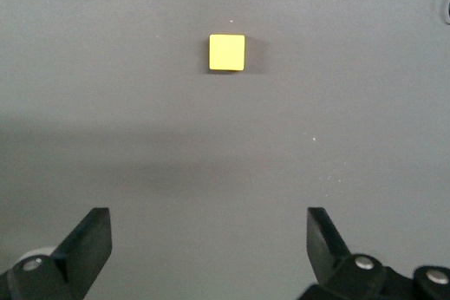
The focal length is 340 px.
Tell me the distance from the viewpoint to the yellow cube.
1: 28.8 centimetres 2: 48.6 centimetres
Answer:
2
Does the width of the yellow cube exceed 2 centimetres?
1: Yes 2: No
Answer:
1
